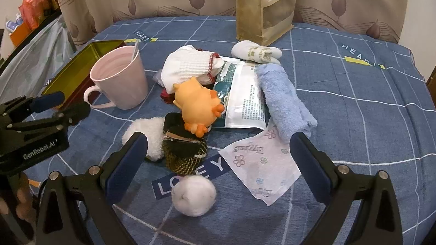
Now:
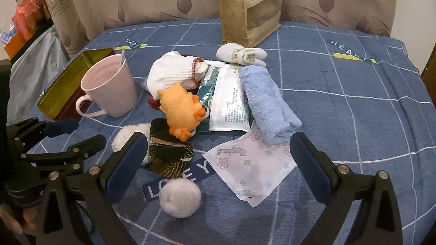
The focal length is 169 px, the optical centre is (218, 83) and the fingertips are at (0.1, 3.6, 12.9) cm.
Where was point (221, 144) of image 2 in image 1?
[238, 142]
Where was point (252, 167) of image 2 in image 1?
[269, 165]
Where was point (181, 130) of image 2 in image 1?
[197, 126]
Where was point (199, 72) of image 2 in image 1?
[216, 67]
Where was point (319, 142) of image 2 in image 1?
[332, 142]
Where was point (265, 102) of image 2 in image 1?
[284, 100]
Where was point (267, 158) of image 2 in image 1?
[283, 156]
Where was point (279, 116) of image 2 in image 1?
[297, 114]
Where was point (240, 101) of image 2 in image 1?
[257, 98]
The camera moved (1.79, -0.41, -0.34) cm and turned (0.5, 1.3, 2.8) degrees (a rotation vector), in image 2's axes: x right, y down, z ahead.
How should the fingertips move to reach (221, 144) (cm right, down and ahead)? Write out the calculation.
Same point in image 1: (238, 142)
Lens distortion: small
Without the rotation = (238, 142) rotated by (-0.5, -1.3, -2.8) degrees = (237, 143)
Shift in x = 237 − 221 = 16 px
Pixels from centre = 237 − 218 = 19 px
Depth = (focal length × move right − pixels from centre × move ahead) / shift = (169 × 1.79 − 19 × (-0.34)) / 16 = (302.51 − (-6.46)) / 16 = 308.97 / 16 = 19.3 cm
Right of the camera ≈ 0.4 cm
Down from the camera ≈ 7.3 cm
From the fingertips = (right, down, depth) − fingertips = (0.4, 7.3, 19.3) − (0.1, 3.6, 12.9) = (0.3, 3.7, 6.4) cm
Is that point where the fingertips would close? no
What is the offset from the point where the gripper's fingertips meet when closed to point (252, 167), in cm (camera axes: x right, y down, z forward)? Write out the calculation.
Same point in image 1: (269, 165)
Lens distortion: too large to triangulate
Depth by eye ≈ 16.4 cm
Right of the camera ≈ 3.6 cm
Down from the camera ≈ 9.0 cm
From the fingertips = (right, down, depth) − fingertips = (3.6, 9.0, 16.4) − (0.1, 3.6, 12.9) = (3.5, 5.4, 3.5) cm
Is that point where the fingertips would close? no
